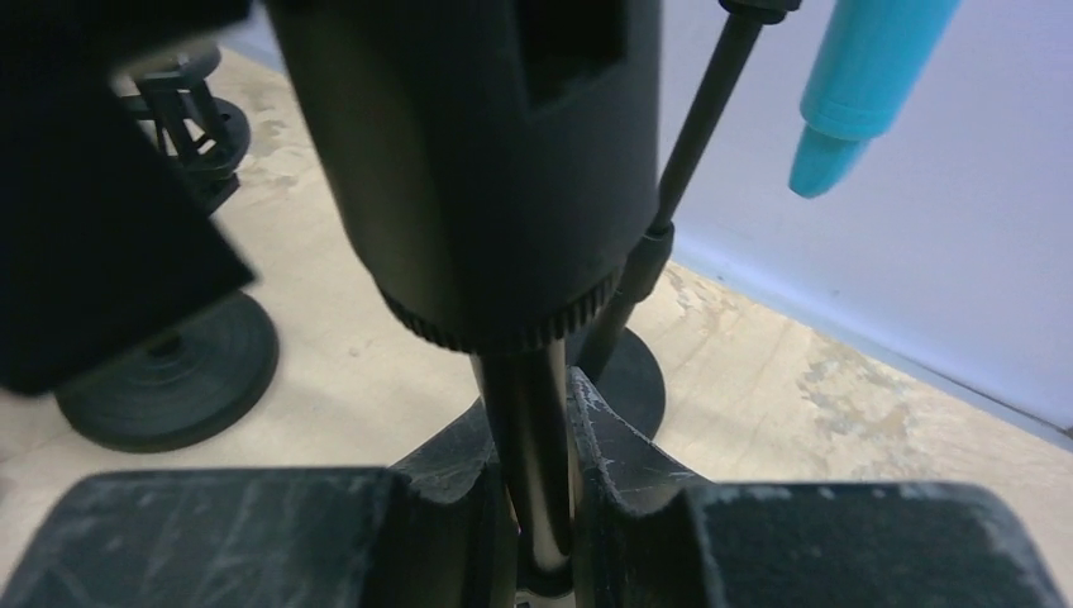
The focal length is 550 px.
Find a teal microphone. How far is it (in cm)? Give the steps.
Location: (885, 32)
Opposite edges: (815, 64), (899, 108)
Span in the image = √((899 − 815)² + (108 − 64)²) = 95 px
Physical span ≈ 3.0 cm
Distance = focal length × physical span ÷ span in the image = 550 × 3.0 ÷ 95 = 17.4 cm
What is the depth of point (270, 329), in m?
0.329
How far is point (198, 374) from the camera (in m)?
0.298
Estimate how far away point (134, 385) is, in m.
0.289
